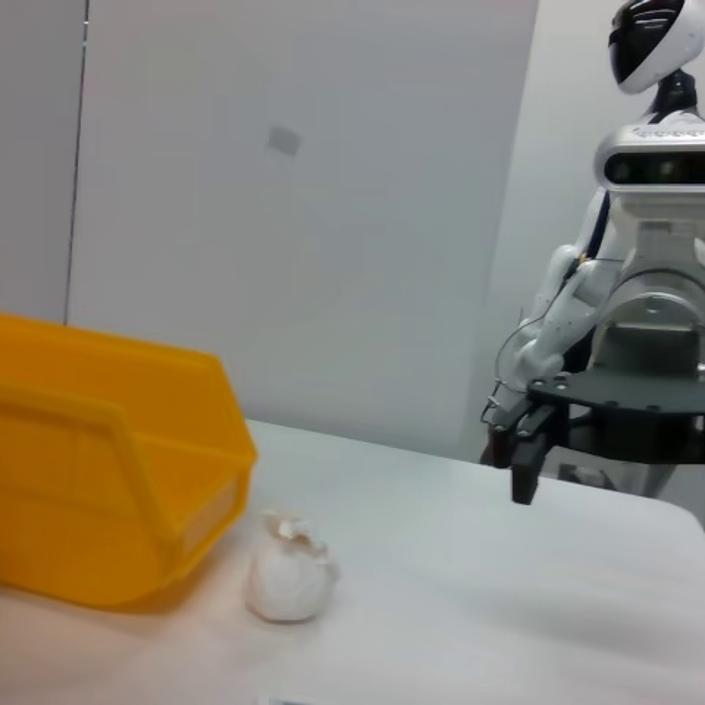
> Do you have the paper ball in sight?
yes
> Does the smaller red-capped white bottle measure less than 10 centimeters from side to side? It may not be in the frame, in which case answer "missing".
missing
